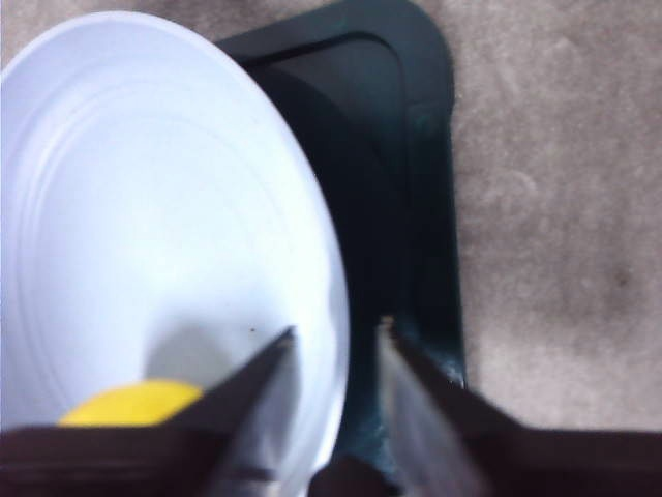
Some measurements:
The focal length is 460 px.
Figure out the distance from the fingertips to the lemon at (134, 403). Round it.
about 8 centimeters

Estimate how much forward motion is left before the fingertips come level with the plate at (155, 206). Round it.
about 7 centimeters

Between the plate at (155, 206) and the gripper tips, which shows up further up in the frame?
the plate at (155, 206)

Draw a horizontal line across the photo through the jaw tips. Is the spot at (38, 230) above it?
yes

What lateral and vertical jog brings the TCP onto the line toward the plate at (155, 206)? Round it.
left 7 centimeters / up 2 centimeters

